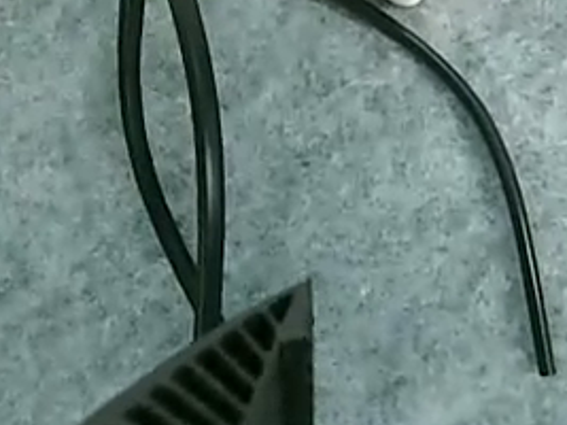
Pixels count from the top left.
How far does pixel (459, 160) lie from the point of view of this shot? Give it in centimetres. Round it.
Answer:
Roughly 19 cm.
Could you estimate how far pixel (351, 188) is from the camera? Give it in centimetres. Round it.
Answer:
It's roughly 20 cm from the lens.
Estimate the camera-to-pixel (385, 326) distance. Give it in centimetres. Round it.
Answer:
About 20 cm from the camera.
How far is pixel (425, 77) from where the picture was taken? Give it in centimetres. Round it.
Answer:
I'd say 19 cm.
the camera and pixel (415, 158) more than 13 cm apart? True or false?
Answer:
true
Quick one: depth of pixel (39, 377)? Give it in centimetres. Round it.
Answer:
Roughly 22 cm.
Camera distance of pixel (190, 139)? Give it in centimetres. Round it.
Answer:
Depth: 21 cm.
